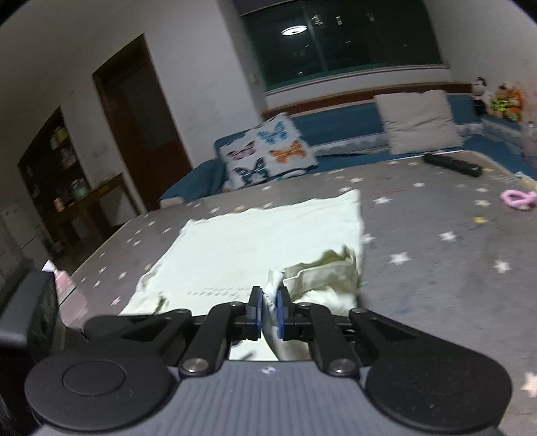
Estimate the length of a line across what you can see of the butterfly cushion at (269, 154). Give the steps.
Real size ≈ 60.8 cm
Edge pixels: (227, 176), (302, 138)
Apparent size = √((302 − 227)² + (176 − 138)²) = 84 px
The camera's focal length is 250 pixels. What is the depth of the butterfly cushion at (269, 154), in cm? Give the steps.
Depth = focal length × real size / apparent size = 250 × 60.8 / 84 = 181.0 cm
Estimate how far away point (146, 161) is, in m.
2.517
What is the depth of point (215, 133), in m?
2.116
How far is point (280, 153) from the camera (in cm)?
166.5
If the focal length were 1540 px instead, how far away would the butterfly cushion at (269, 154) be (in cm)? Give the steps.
Depth = focal length × real size / apparent size = 1540 × 60.8 / 84 = 1114.7 cm
